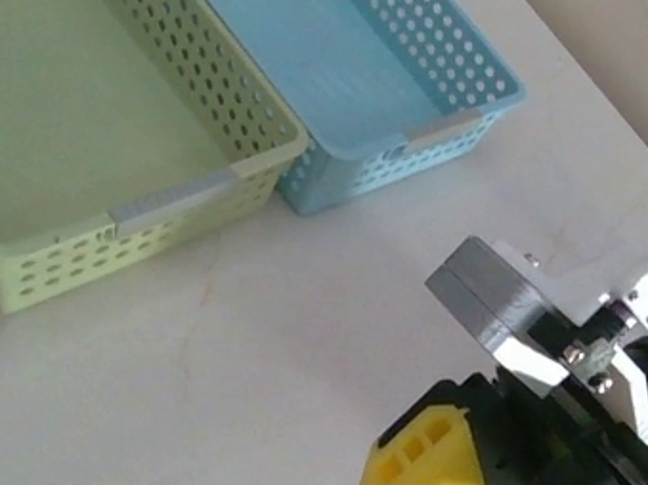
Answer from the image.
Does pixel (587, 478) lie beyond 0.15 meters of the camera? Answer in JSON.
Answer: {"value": true}
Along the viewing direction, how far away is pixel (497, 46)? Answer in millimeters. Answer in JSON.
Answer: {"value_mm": 779}
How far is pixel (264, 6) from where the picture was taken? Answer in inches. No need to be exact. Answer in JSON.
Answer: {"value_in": 27}
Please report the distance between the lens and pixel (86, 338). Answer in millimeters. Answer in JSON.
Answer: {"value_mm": 464}
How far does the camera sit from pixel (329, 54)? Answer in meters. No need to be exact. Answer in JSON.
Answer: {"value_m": 0.68}
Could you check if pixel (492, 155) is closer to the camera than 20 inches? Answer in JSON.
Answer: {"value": false}
